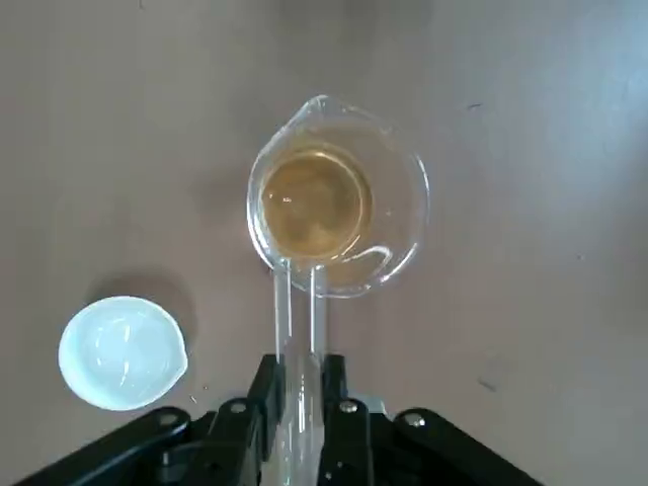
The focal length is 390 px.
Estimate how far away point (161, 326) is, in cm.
22.7
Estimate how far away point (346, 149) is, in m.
0.245
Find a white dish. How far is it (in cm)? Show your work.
Pixel: (122, 351)
Edge pixels: (78, 396), (164, 310)
Span in the image = √((164 − 78)² + (396 − 310)²) = 122 px
Real span ≈ 6.7 cm
Depth = focal length × real span / span in the image = 390 × 6.7 / 122 = 21.4 cm
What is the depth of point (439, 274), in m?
0.283
